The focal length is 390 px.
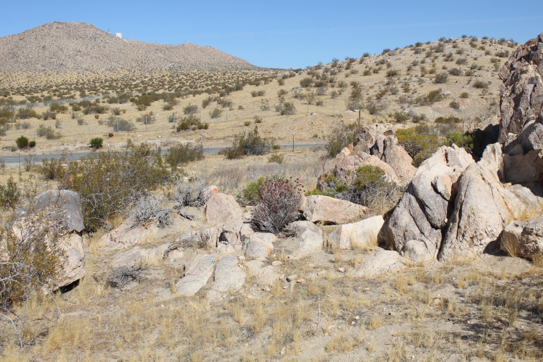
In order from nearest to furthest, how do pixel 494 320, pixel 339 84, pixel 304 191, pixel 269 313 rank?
1. pixel 494 320
2. pixel 269 313
3. pixel 304 191
4. pixel 339 84

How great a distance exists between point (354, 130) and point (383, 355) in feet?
63.1

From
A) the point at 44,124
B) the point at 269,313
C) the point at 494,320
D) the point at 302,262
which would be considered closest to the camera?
the point at 494,320

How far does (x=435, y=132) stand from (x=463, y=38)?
165 feet

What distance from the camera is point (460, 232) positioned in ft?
20.4

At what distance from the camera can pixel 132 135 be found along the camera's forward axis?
31.5 meters

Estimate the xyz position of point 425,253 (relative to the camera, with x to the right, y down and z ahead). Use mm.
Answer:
(2554, 1204, 6520)

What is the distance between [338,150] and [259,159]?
4.82 metres

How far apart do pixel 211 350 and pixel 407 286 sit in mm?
2982

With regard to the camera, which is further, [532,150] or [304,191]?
[304,191]

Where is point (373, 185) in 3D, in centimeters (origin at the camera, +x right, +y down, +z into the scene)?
(259, 11, 998)

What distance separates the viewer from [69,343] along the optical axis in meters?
5.00

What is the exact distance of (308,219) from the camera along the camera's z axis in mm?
9000

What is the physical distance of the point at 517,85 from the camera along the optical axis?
11227 mm

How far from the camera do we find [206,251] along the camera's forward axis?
27.0 feet

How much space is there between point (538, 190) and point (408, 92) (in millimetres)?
40067

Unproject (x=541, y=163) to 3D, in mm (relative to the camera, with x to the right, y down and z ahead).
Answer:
(5132, -339, 7465)

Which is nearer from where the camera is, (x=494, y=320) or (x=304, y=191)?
(x=494, y=320)

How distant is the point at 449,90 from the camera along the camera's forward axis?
1722 inches

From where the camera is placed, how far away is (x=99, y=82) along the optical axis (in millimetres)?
72938

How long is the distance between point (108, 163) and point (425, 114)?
34301 mm

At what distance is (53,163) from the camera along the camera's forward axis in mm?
17547
